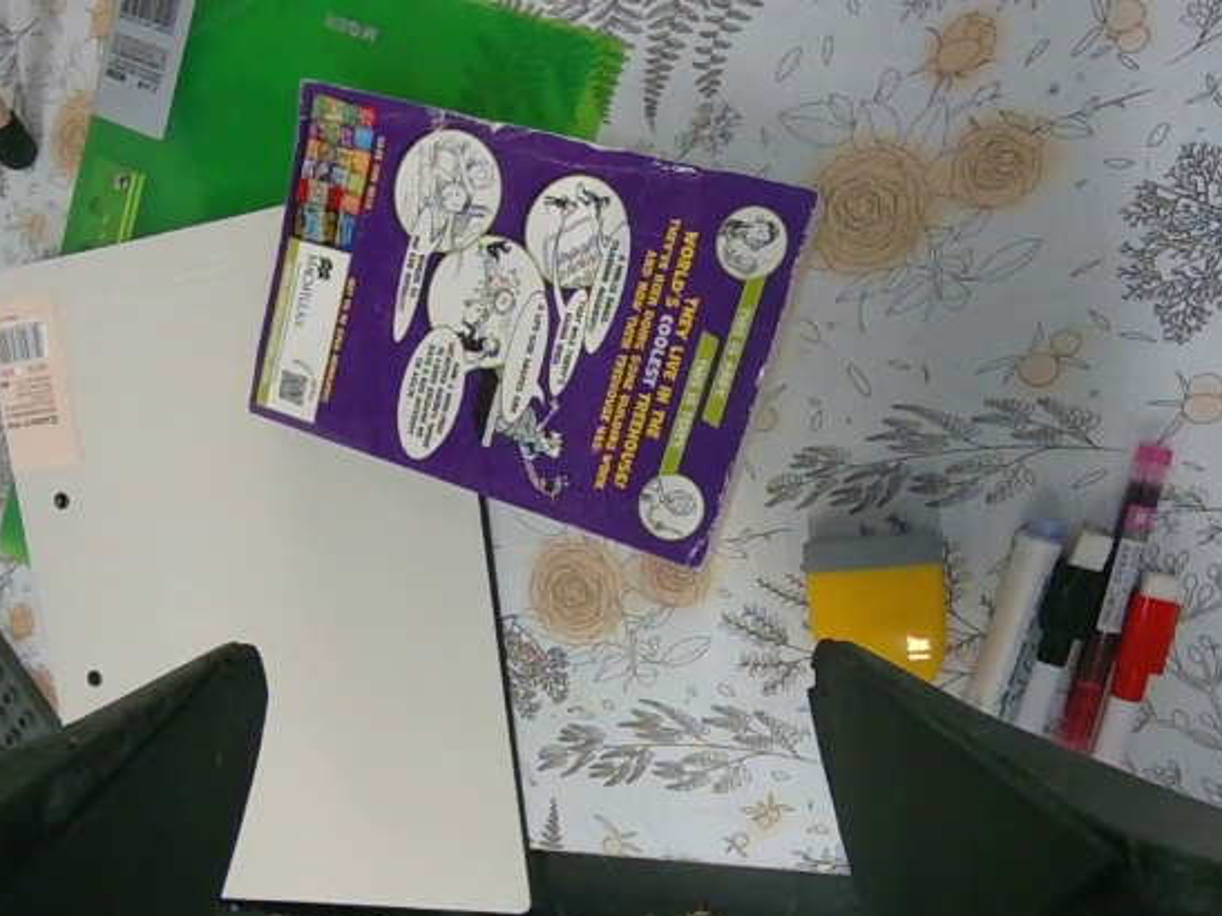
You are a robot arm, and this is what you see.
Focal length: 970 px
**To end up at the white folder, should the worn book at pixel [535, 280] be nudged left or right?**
Left

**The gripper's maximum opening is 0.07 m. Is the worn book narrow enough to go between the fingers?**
No

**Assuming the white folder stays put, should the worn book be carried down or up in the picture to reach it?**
Down

